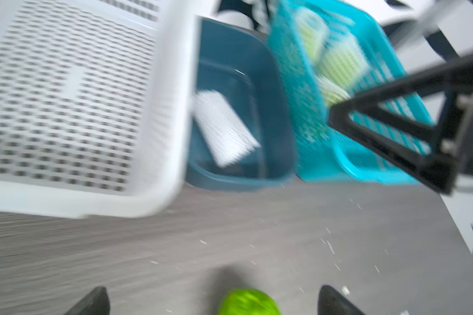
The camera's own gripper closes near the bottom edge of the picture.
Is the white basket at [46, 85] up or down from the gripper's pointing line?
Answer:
up
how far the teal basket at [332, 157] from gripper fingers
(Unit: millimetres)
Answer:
239
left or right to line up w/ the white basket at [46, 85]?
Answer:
left
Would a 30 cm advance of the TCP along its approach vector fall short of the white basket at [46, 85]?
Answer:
nope
